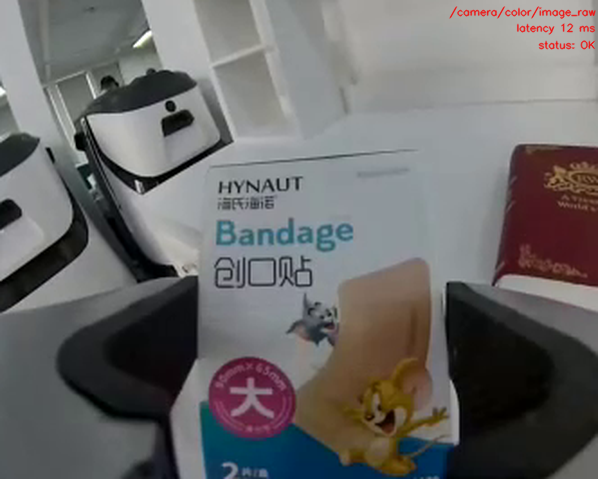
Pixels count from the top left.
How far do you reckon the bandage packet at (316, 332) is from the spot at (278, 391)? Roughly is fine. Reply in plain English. Just about 2 cm.
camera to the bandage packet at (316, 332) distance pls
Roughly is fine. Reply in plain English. Approximately 8 cm.
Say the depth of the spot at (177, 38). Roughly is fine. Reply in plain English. Around 116 cm.
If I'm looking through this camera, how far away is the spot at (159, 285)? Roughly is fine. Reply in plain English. Approximately 8 cm.
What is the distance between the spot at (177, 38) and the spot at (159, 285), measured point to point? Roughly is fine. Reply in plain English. My estimate is 166 cm.
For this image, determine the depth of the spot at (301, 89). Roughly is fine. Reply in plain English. Somewhere near 59 cm.
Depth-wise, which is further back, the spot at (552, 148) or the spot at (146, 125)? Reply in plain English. My answer is the spot at (146, 125).
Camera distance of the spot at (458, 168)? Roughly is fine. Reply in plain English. The camera is 36 cm from the spot at (458, 168).
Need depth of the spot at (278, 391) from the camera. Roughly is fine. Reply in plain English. It's about 8 cm away.
